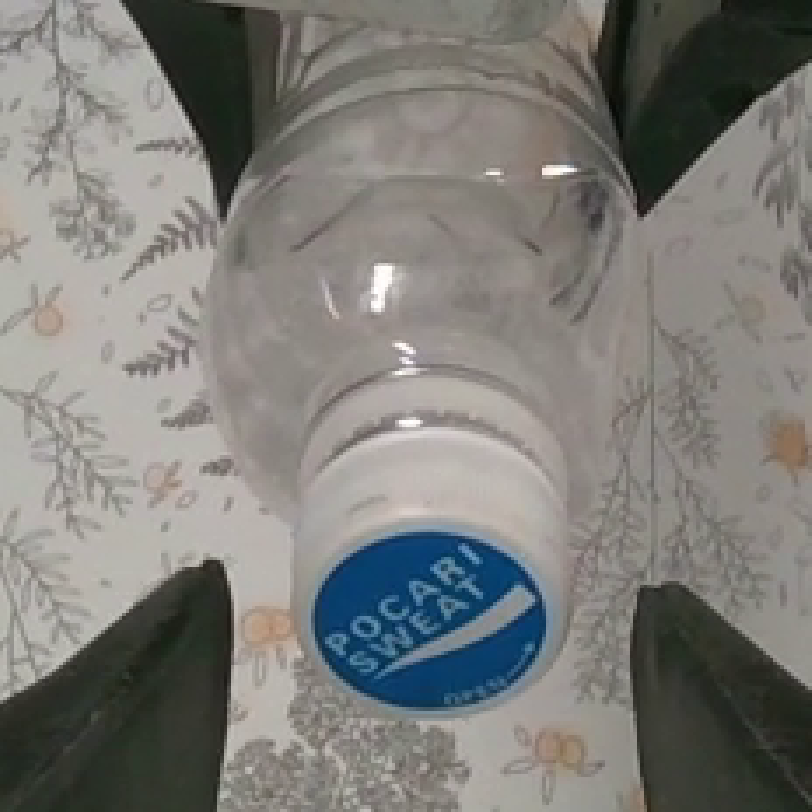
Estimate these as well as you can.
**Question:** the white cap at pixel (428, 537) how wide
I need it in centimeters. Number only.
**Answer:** 2.9

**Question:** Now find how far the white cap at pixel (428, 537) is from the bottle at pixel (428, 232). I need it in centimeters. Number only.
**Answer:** 4.8

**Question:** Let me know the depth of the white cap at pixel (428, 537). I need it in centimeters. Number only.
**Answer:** 13.8

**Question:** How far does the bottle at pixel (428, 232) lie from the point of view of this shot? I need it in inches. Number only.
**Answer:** 6.7

